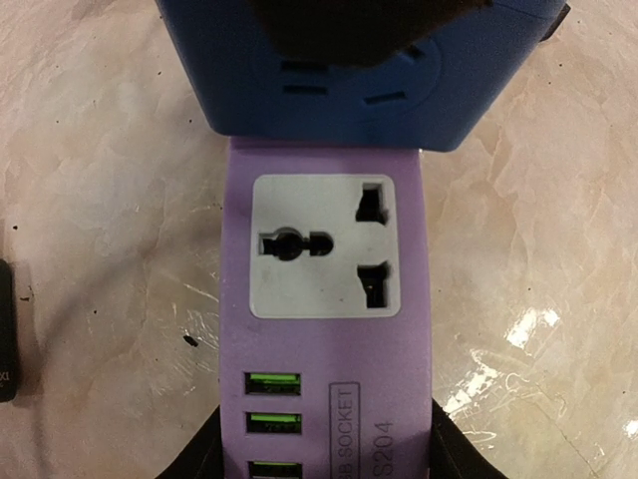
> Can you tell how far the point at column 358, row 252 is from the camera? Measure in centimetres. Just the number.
7.9
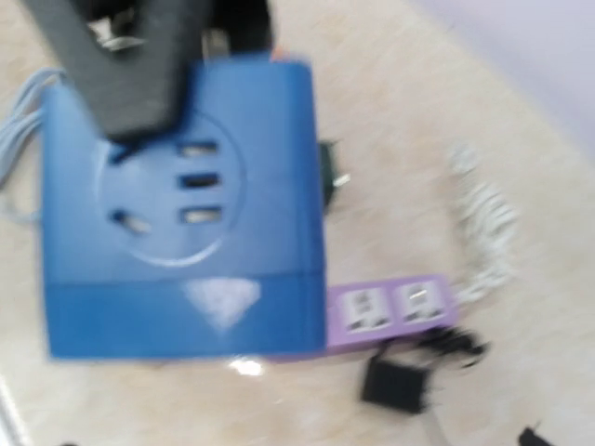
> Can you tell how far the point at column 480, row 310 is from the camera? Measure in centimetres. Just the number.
42.4
